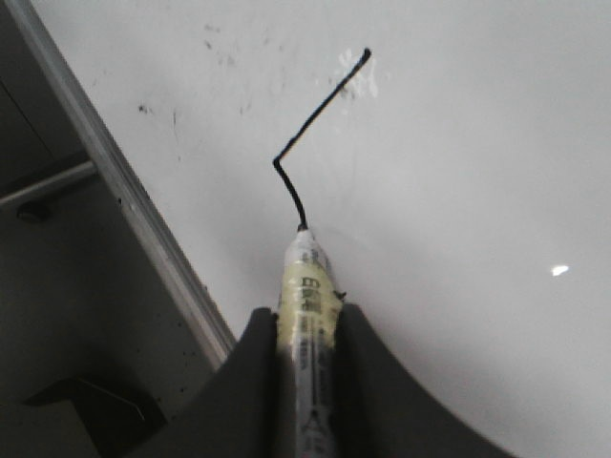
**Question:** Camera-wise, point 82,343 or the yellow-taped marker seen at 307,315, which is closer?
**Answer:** The yellow-taped marker seen at 307,315.

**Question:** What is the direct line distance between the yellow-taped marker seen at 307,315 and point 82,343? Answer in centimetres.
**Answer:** 117.3 cm.

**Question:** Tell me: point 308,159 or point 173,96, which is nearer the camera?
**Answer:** Point 308,159.

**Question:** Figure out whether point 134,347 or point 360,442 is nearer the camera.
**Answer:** Point 360,442.

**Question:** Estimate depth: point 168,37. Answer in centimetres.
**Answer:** 24.6 cm.

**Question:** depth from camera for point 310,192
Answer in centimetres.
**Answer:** 20.2 cm.

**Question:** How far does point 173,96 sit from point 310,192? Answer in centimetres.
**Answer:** 9.8 cm.

